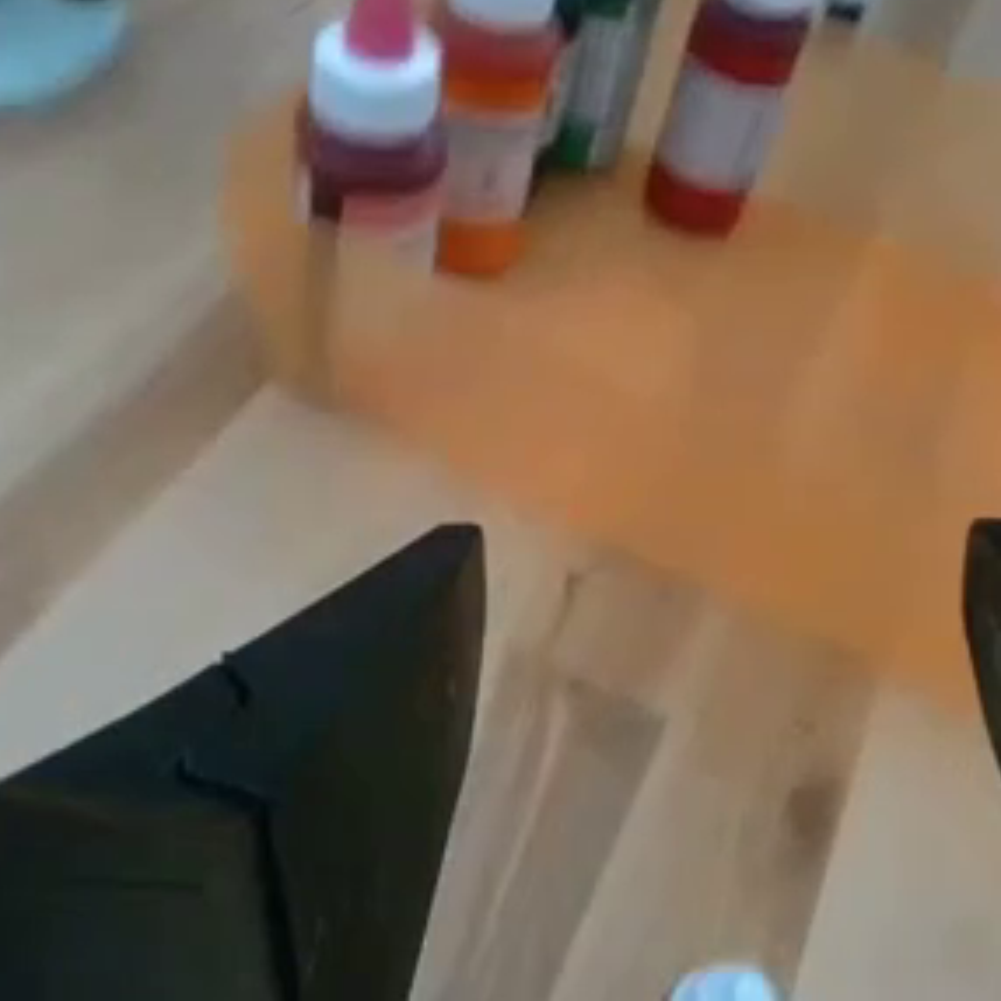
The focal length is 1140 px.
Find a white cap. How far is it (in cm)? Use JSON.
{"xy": [369, 96], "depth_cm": 23.6}
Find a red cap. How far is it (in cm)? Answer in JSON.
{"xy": [379, 26], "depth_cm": 23.3}
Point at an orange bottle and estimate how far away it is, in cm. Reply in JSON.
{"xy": [495, 26], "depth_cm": 28.3}
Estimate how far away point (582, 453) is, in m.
0.265
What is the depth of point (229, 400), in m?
0.291
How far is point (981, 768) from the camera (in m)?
0.266
